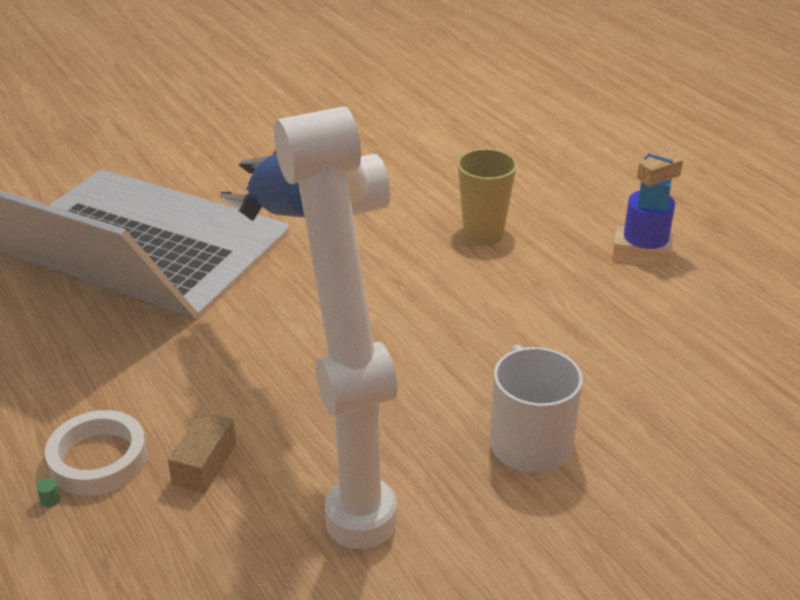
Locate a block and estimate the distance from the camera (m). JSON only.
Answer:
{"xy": [659, 169], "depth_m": 1.346}

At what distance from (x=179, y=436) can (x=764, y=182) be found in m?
0.937

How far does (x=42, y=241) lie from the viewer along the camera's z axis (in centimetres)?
131.0

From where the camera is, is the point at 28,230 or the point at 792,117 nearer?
the point at 28,230

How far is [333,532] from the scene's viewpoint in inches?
41.37

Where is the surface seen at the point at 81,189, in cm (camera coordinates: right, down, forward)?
(-45.9, -15.9, 156.0)

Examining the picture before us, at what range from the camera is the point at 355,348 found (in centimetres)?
93.1

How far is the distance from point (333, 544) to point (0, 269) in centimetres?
65.2

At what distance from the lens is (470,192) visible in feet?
4.632

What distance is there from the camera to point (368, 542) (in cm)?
104.3

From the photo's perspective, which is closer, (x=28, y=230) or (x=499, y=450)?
(x=499, y=450)

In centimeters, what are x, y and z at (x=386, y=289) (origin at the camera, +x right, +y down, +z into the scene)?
(-1.7, -1.3, 138.7)

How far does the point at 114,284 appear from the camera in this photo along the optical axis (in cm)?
134.9

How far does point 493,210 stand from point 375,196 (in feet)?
1.384

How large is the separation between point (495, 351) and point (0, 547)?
22.96 inches

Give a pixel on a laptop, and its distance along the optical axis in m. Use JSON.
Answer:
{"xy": [160, 224], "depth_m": 1.487}

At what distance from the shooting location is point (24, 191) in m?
1.579

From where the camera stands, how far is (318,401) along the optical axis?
48.05 inches

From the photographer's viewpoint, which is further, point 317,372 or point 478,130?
point 478,130
